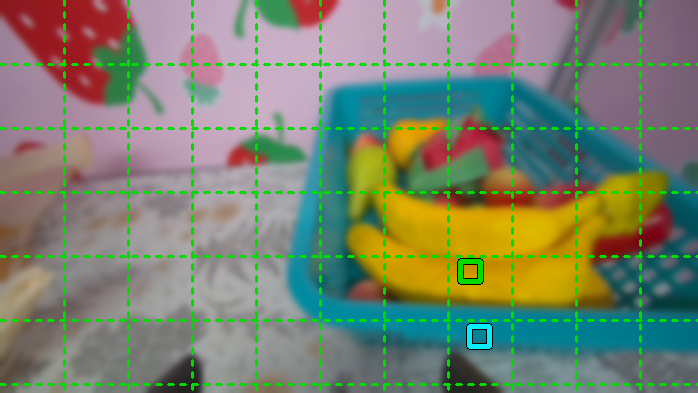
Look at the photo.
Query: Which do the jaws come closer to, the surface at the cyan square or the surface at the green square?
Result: Closer one's the surface at the cyan square.
